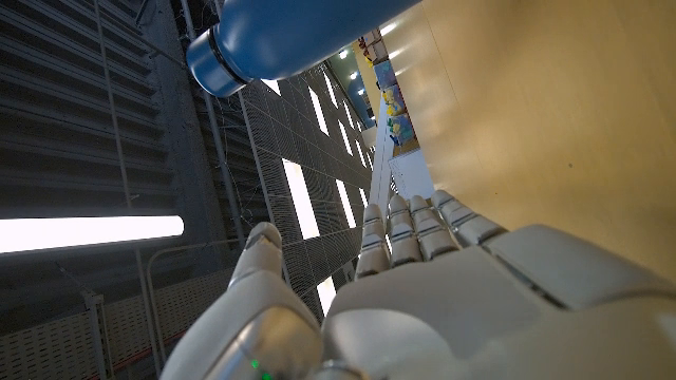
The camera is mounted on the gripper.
range to the point at (85, 333)	5 ft
nearer of the bottle at pixel (296, 38) and the point at (134, 314)	the bottle at pixel (296, 38)
camera depth of the point at (128, 335)	5 ft
depth difference (the point at (135, 334) farther than the point at (247, 57))	5 ft
the point at (303, 293) z-depth	11 ft
measured distance the bottle at pixel (296, 38) to the point at (128, 335)	7 ft
